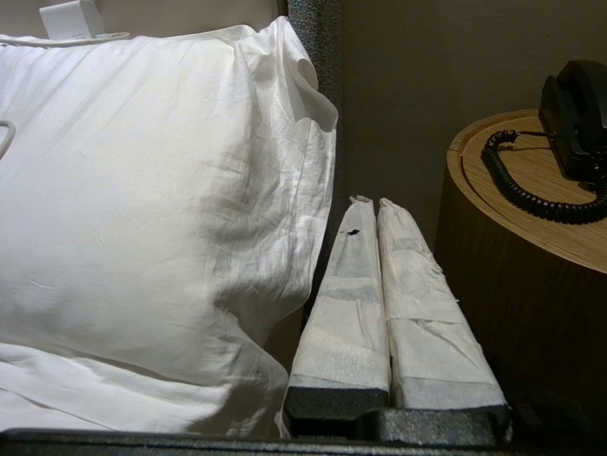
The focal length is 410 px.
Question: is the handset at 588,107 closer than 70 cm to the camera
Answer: Yes

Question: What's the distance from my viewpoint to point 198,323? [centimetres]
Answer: 27.3

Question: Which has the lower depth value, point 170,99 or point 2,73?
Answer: point 170,99

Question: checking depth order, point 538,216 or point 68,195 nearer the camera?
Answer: point 68,195

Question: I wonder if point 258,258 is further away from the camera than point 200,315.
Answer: Yes

